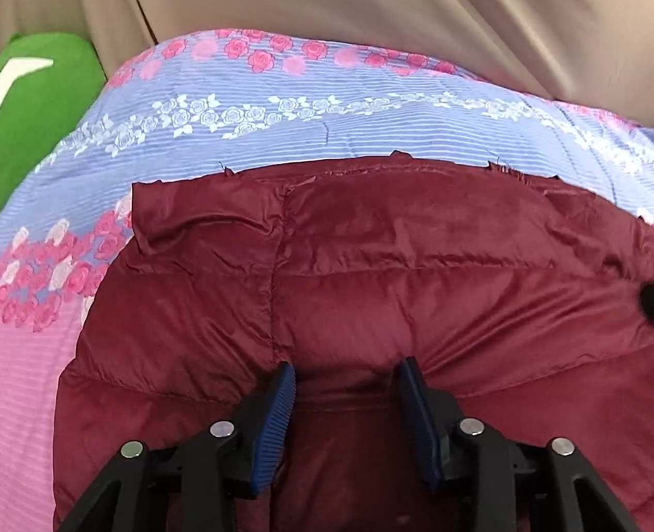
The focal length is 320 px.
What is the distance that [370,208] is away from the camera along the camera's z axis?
0.15m

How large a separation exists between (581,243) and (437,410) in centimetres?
14.3

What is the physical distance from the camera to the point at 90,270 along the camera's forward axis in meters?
0.18

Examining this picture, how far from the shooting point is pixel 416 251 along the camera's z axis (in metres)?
0.13

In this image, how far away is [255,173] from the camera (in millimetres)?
185

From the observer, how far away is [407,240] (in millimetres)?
134

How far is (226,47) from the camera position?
1.026ft

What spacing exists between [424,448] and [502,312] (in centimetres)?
7.3

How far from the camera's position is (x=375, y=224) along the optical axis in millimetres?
139

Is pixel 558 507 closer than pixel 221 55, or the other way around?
pixel 558 507

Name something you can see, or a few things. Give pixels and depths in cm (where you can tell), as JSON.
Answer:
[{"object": "beige curtain", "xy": [399, 14]}, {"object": "flowered bedspread", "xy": [296, 106], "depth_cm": 32.5}]

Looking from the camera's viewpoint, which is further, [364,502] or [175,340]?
[175,340]

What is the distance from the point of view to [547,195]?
0.547ft

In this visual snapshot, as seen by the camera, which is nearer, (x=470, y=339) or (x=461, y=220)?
(x=470, y=339)

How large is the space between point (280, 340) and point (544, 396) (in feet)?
0.36

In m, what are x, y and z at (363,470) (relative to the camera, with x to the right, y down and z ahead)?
(0.011, 0.066, 0.086)

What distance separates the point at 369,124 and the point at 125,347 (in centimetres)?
27.2

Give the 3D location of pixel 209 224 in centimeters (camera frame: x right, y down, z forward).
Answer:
(-5.9, -2.1, 14.9)
